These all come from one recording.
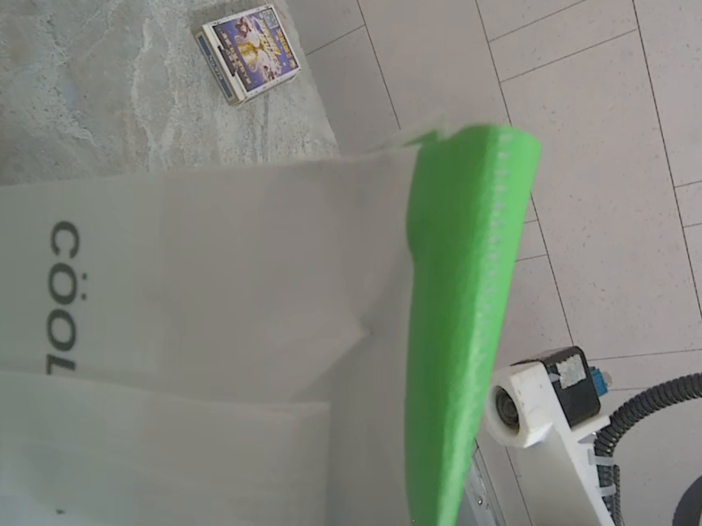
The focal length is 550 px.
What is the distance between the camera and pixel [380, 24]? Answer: 548mm
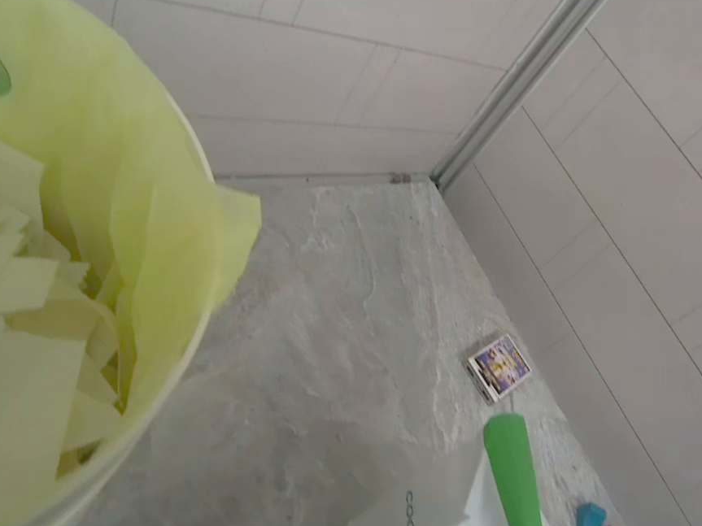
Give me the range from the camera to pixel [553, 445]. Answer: 665mm
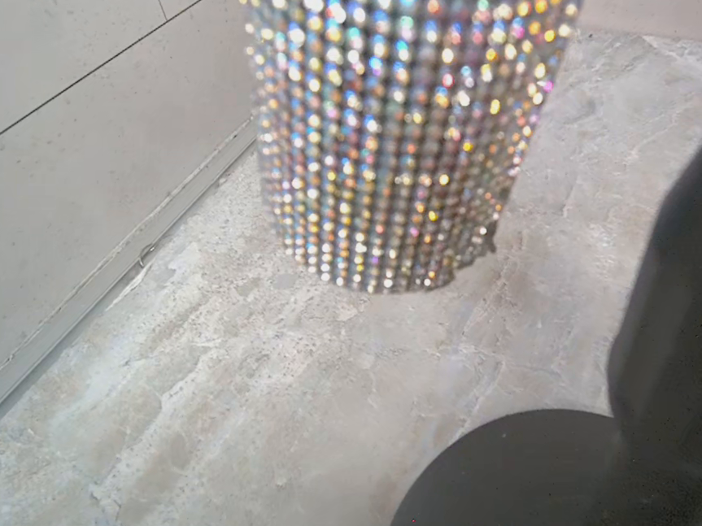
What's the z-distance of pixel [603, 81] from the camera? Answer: 311mm
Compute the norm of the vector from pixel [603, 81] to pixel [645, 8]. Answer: 100mm
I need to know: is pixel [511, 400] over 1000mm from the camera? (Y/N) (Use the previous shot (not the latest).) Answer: N
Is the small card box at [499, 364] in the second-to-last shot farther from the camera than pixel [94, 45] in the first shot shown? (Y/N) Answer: Y
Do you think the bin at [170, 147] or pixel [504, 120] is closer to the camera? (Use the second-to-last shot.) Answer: the bin at [170, 147]
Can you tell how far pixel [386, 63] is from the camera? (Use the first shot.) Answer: 561mm
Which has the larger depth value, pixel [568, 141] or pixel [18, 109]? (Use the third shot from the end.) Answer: pixel [568, 141]
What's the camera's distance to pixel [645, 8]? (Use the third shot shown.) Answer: 360mm
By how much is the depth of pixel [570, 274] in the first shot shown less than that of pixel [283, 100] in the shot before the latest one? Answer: 85mm
